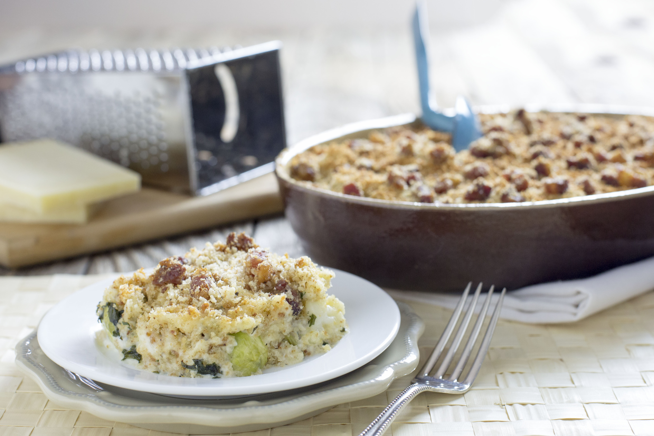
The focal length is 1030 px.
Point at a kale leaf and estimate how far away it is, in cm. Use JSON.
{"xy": [204, 368], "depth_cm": 49.0}
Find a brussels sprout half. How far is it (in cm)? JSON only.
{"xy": [248, 354], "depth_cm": 49.2}
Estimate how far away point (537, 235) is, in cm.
58.8
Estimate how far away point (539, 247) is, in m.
0.596
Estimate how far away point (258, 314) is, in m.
0.500
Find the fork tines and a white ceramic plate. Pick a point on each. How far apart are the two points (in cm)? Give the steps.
Fork tines: at (458, 339), depth: about 54.8 cm
White ceramic plate: at (108, 367), depth: about 49.4 cm
Gap across the image: about 17.4 cm
Depth gap = 54.8 - 49.4 = 5.4 cm
Distance = sqrt(gap across the image^2 + depth gap^2) = sqrt(17.4^2 + 5.4^2) = 18.2 cm
